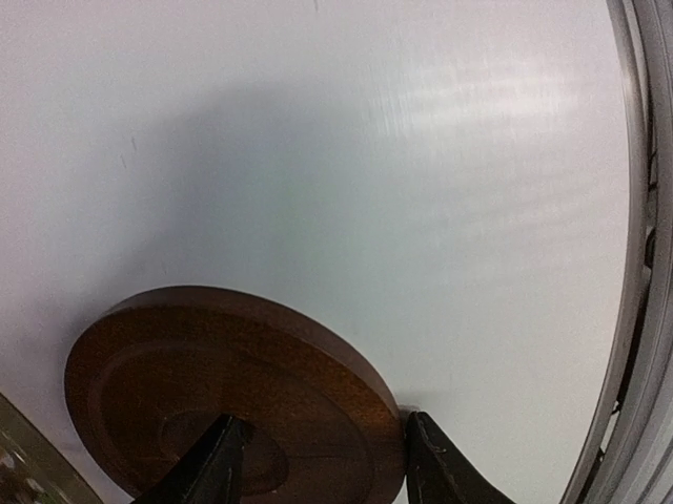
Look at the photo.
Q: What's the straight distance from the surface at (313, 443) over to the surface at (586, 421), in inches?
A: 3.8 in.
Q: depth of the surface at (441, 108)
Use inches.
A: 2.7 in.
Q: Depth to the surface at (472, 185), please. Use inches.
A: 2.9 in.
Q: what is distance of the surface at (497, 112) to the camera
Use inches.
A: 2.7 in.
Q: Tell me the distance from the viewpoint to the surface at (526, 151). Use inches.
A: 2.8 in.
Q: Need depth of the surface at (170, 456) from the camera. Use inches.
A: 3.7 in.
